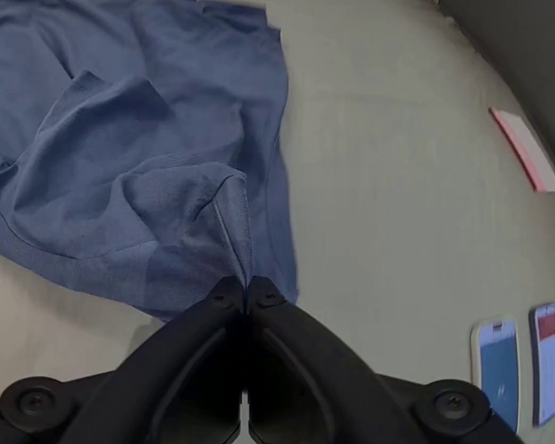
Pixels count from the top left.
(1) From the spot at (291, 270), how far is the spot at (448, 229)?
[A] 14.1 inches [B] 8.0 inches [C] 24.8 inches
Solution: B
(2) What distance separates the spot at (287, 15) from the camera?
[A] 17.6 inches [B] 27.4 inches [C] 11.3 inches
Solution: A
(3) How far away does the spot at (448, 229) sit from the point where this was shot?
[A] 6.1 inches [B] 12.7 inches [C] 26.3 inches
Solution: B
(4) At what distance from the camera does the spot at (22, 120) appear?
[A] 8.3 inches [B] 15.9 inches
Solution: A
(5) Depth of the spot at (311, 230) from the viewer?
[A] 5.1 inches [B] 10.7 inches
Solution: B
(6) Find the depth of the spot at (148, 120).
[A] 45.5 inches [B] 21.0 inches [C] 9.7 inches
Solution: C
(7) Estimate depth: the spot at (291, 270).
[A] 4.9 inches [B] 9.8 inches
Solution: B
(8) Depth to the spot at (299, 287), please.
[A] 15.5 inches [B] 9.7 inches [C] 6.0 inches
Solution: B
